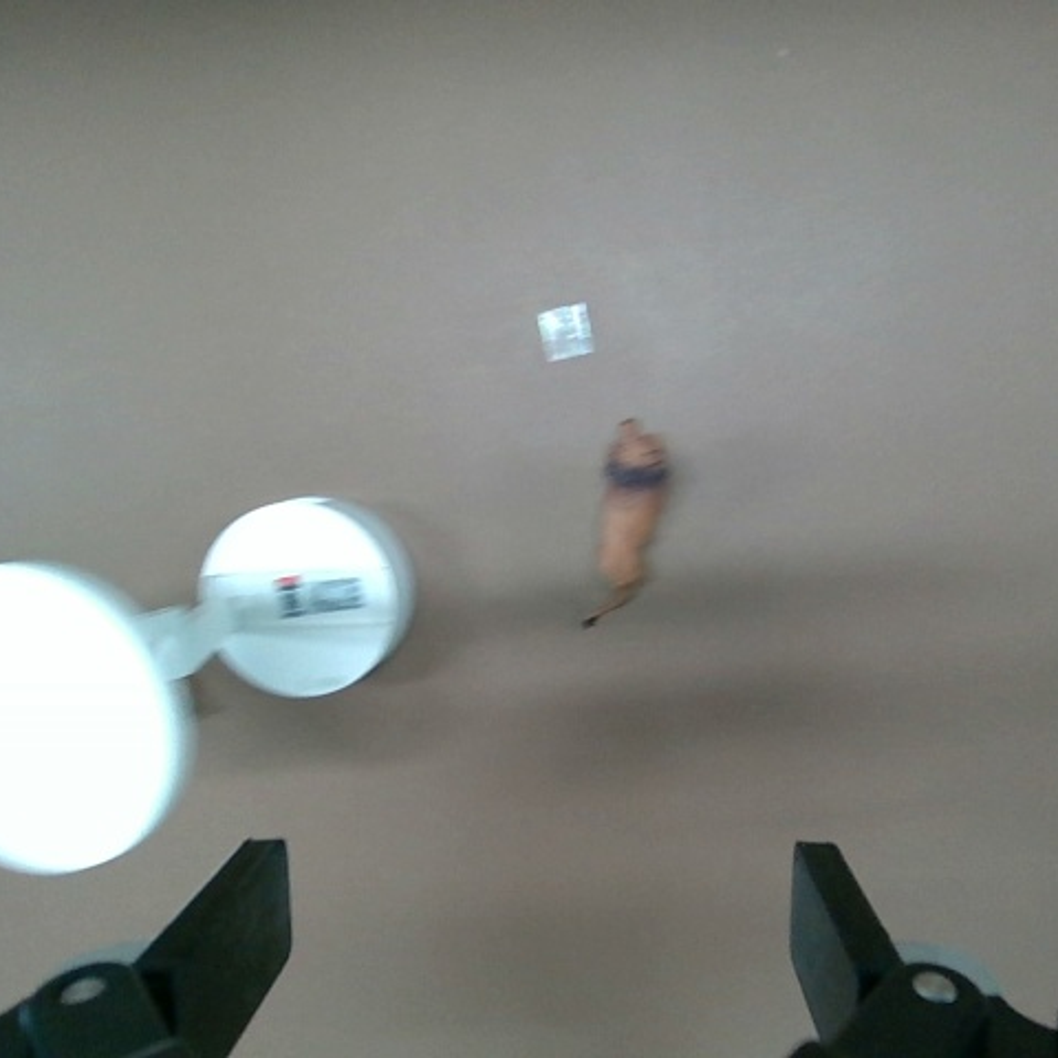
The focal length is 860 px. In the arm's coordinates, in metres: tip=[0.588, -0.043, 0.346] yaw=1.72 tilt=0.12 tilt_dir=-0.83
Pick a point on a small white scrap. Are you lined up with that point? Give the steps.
Small white scrap: at (563, 325)
Where the gripper would land: (635, 562)
Gap right in the picture ≈ -0.043 m
Gap up in the picture ≈ 0.134 m
Picture right, in the arm's axes = (cos(yaw), sin(yaw)) = (cos(1.72), sin(1.72)) = (-0.149, 0.989)
Picture up, in the arm's axes = (-sin(yaw), cos(yaw)) = (-0.989, -0.149)
Move = gap right * picture right + gap up * picture up = -0.043 * (-0.149, 0.989) + 0.134 * (-0.989, -0.149) = (-0.126, -0.062) m
Target = tip + move = (0.588, -0.043) + (-0.126, -0.062) = (0.462, -0.105) m
Length of the move = sqrt((-0.126)^2 + (-0.062)^2) = 0.140 m
Lined up (within 0.02 m)? 0.140 >= 0.02, so no
